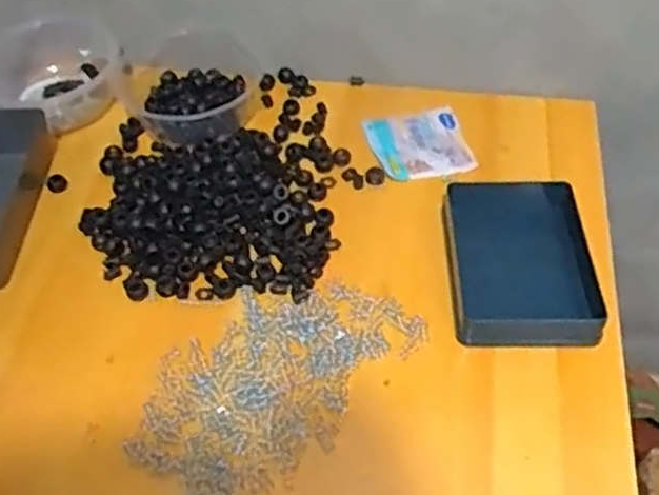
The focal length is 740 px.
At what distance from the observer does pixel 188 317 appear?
1.892 feet

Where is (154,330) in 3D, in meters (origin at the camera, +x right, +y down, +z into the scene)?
(-0.134, 0.063, 0.565)

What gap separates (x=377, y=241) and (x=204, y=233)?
0.479ft

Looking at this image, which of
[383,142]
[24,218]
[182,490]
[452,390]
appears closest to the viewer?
[182,490]

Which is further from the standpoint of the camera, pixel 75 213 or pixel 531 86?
pixel 531 86

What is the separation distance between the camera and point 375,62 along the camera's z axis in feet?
2.58

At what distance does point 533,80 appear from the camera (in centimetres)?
76.5

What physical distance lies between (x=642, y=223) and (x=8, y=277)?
681mm

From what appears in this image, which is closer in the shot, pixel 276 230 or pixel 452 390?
pixel 452 390

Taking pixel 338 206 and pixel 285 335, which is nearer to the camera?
pixel 285 335

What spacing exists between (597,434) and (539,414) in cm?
3.9

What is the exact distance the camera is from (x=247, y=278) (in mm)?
597

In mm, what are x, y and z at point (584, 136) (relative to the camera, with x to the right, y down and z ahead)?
(239, -104, 697)

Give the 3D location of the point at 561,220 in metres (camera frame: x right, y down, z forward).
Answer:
(0.197, -0.023, 0.633)

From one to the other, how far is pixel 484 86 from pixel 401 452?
0.42m

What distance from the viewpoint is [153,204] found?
62.3cm

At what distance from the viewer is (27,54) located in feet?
2.56

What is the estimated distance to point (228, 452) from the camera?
1.650ft

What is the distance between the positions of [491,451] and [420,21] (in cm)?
44.0

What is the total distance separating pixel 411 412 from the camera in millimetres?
527

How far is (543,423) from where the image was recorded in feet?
1.71

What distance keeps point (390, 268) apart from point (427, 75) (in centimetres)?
26.1

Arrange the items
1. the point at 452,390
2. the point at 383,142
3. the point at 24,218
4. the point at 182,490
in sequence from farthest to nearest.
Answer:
the point at 383,142
the point at 24,218
the point at 452,390
the point at 182,490
